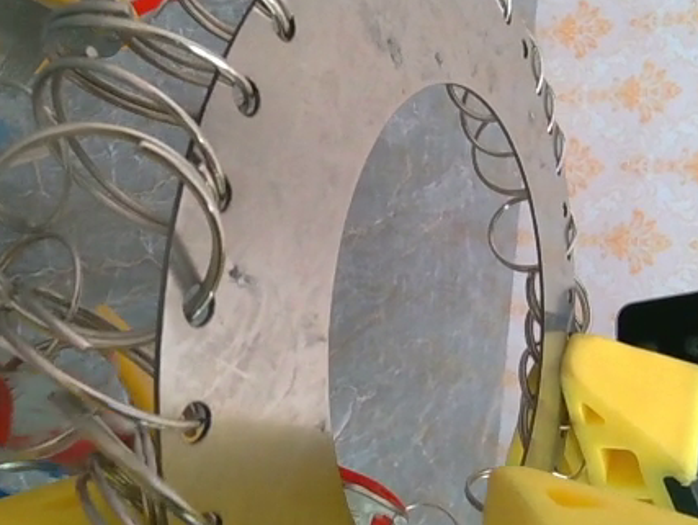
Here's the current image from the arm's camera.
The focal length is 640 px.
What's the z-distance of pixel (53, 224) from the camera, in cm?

15.4

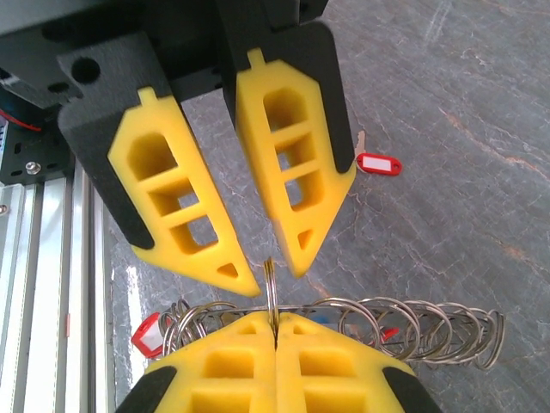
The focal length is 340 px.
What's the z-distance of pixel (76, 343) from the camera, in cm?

26.9

